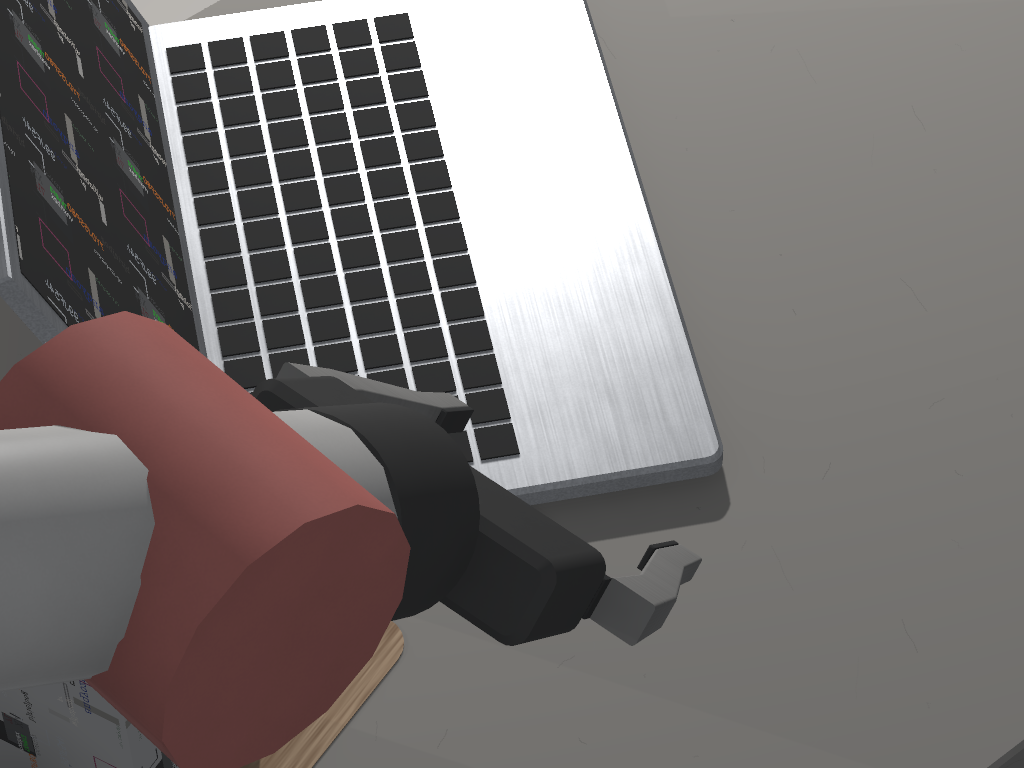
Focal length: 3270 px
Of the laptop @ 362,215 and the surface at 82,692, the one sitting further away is the laptop @ 362,215.
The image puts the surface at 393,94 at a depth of 1.46 m.
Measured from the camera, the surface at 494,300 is 1.38 m away.
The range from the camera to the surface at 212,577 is 0.81 m.
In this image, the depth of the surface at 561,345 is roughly 1.36 m.
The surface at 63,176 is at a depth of 1.27 m.
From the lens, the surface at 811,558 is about 1.30 m away.
